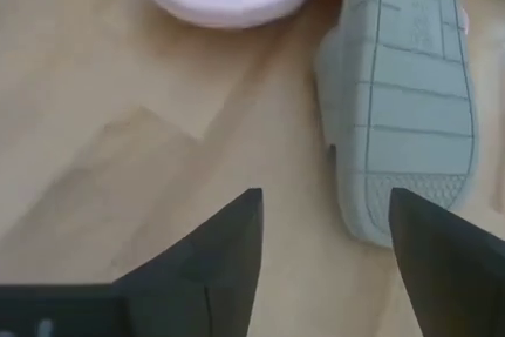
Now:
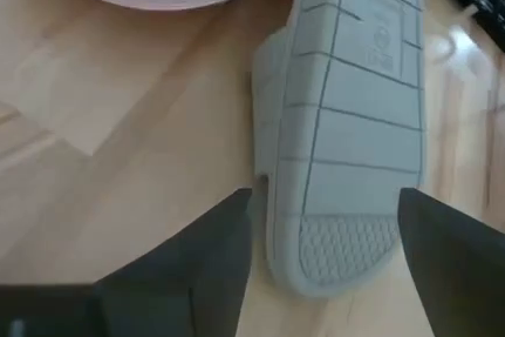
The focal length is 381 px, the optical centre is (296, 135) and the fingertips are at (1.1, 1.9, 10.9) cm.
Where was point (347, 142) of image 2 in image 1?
[400, 112]
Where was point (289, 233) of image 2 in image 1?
[356, 187]
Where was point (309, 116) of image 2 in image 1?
[363, 91]
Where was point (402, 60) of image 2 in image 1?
[443, 40]
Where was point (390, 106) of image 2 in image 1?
[436, 79]
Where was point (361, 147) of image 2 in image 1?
[412, 115]
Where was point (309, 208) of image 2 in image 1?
[371, 166]
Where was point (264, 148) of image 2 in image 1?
[330, 125]
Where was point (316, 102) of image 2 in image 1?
[368, 80]
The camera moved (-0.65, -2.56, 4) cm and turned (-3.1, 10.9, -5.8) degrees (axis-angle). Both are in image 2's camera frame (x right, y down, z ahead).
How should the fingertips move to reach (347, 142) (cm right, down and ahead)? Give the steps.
In image 1: (400, 112)
Lens distortion: small
Corrected for the turn = (400, 112) rotated by (3.1, -10.9, 5.8) degrees = (328, 99)
Disparity in y = 99 - 142 = -43 px
Pixels from centre = 99 - 135 = -36 px
Depth = (focal length * move down - pixels from centre * move ahead) / disparity = (381 * (-2.56) - (-36) * 4) / (-43) = (-975.36 - (-144)) / (-43) = -831.36 / (-43) = 19.3 cm
Right of the camera = (x - centre x) * depth / focal length = (347 - 296) * 19.3 / 381 = 2.6 cm
Down from the camera = (y - centre y) * depth / focal length = (142 - 135) * 19.3 / 381 = 0.4 cm
Offset = (right, down, depth) - fingertips = (2.6, 0.4, 19.3) - (1.1, 1.9, 10.9) = (1.5, -1.5, 8.4) cm
Between the fingers? no
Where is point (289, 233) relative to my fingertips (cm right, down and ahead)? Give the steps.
In image 1: (356, 187)
Lens distortion: small
Corrected for the turn = (356, 187) rotated by (3.1, -10.9, 5.8) degrees = (279, 168)
Disparity in y = 168 - 233 = -65 px
Pixels from centre = 168 - 135 = 33 px
Depth = (focal length * move down - pixels from centre * move ahead) / disparity = (381 * (-2.56) - 33 * 4) / (-65) = (-975.36 - 132) / (-65) = -1107.36 / (-65) = 17.0 cm
Right of the camera = (x - centre x) * depth / focal length = (289 - 296) * 17.0 / 381 = -0.3 cm
Down from the camera = (y - centre y) * depth / focal length = (233 - 135) * 17.0 / 381 = 4.4 cm
Offset = (right, down, depth) - fingertips = (-0.3, 4.4, 17.0) - (1.1, 1.9, 10.9) = (-1.4, 2.5, 6.1) cm
Between the fingers? no
